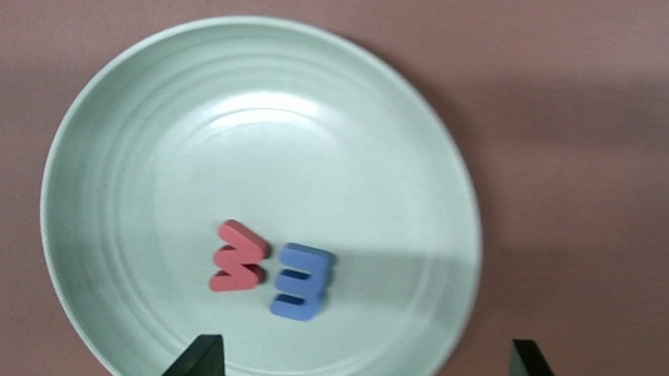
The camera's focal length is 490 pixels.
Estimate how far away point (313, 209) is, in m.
0.235
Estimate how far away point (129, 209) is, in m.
0.237
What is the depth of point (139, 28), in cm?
22.6
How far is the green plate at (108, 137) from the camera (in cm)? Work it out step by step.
Actual span ≈ 19.8 cm
Edges: (63, 120), (461, 334)
Span in pixels = √((461 - 63)² + (334 - 120)²) = 452 px
Depth = focal length · actual span / span in pixels = 490 · 19.8 / 452 = 21.5 cm
